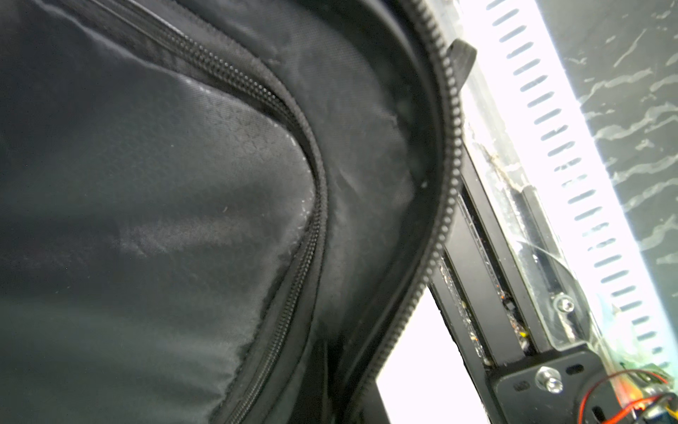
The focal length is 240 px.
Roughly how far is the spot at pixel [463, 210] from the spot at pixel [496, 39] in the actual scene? roughly 10.3 cm
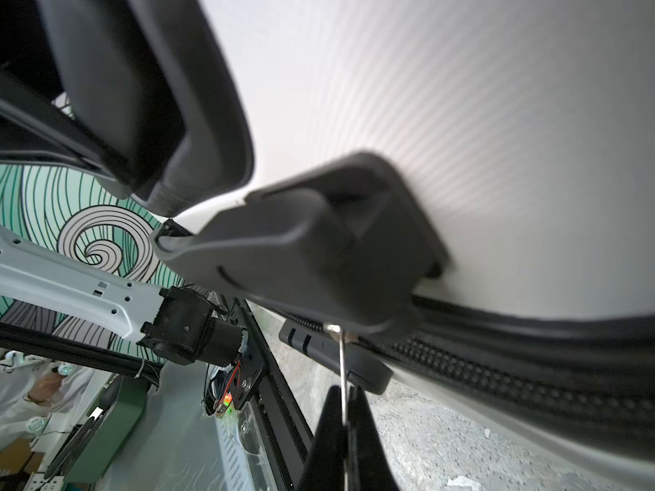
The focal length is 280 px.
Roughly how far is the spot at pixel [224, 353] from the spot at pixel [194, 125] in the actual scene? roughly 46.0 cm
